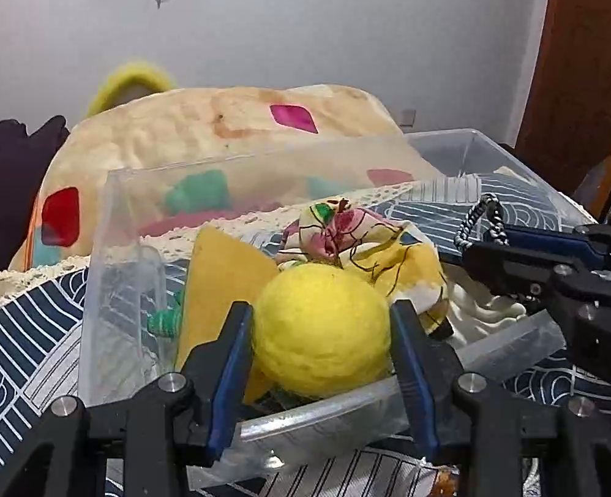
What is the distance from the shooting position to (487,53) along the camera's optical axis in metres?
1.728

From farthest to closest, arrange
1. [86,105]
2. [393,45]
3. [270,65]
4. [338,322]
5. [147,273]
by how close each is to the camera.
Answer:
[393,45], [270,65], [86,105], [147,273], [338,322]

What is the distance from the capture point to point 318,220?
0.160 meters

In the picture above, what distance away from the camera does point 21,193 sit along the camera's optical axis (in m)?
0.488

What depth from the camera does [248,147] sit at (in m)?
0.592

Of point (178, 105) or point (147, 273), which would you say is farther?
point (178, 105)

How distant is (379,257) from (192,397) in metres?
0.094

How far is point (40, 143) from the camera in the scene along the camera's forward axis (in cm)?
56.2

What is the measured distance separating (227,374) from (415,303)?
7.9 centimetres

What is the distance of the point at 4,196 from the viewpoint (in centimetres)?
46.7

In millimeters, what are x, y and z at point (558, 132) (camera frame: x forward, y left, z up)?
(1770, -1485, 658)

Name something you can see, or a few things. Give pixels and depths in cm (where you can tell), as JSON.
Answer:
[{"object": "floral cloth", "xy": [367, 244], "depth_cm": 15.0}, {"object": "yellow sponge", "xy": [223, 277], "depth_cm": 14.3}, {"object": "yellow felt ball", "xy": [321, 330], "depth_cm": 10.9}, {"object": "clear plastic bin", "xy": [122, 213]}, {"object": "cream blanket roll", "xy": [226, 127], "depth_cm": 62.7}]

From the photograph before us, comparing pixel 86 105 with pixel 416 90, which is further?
pixel 416 90

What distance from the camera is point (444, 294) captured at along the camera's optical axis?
13.5 cm

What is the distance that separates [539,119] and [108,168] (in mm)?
2313

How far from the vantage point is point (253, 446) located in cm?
10.7

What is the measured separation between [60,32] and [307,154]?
138.9 centimetres

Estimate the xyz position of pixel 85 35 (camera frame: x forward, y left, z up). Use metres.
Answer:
(1.050, 0.829, 0.756)
